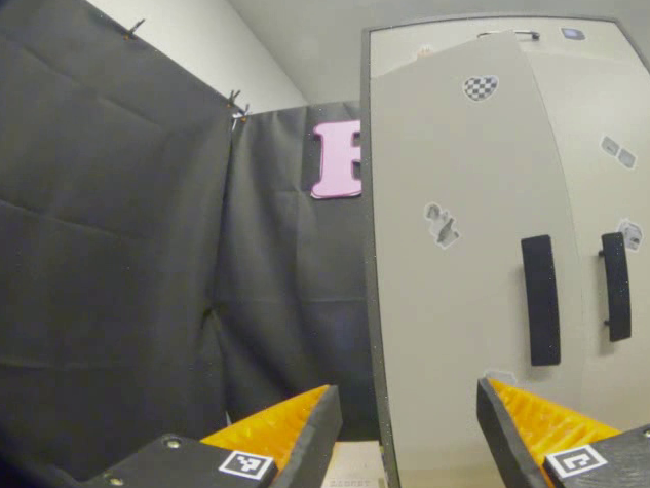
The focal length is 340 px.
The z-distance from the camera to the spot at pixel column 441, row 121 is 0.43 meters.
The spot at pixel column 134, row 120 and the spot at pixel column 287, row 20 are 1.96 meters apart.
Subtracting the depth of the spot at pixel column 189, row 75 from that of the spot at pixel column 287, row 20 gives 0.95 meters.
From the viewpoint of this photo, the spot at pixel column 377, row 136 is 0.48 meters away.
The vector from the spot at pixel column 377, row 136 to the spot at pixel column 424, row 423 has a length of 0.49 meters.
